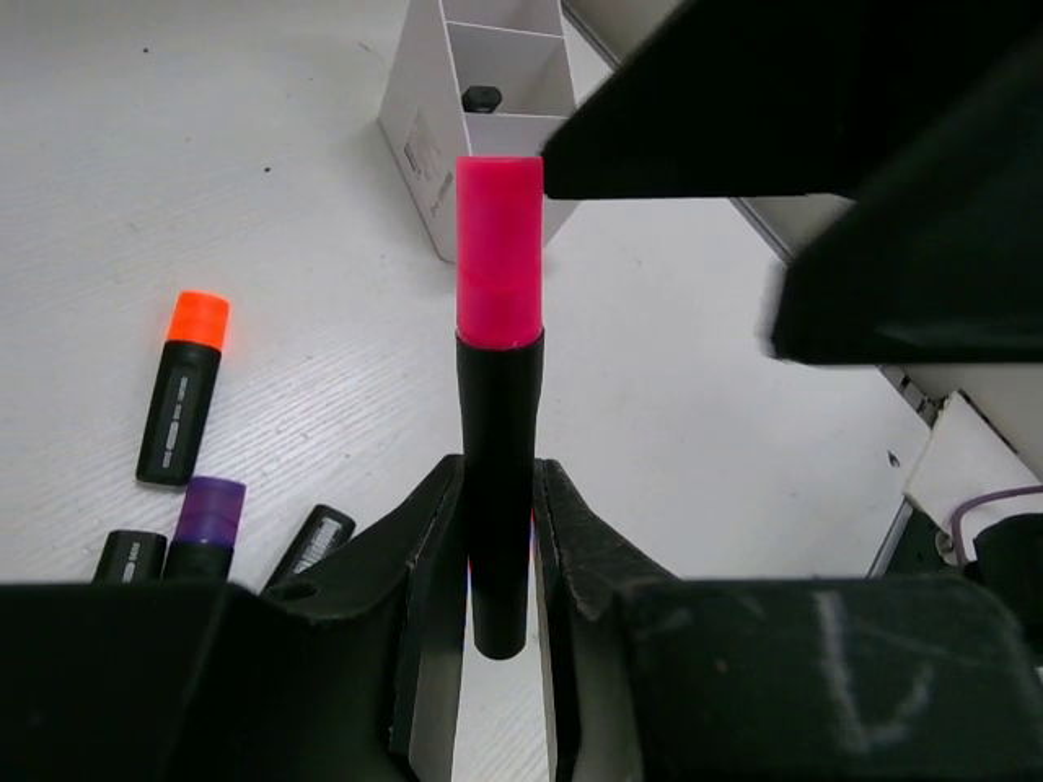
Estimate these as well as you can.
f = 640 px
Query: closest to cam between the orange-capped marker at pixel [189, 359] and the pink-capped black marker at pixel [497, 188]?
Result: the pink-capped black marker
Query: Can you estimate how wide the pink-capped black marker at pixel [497, 188] actually is?
Result: ~0.6 inches
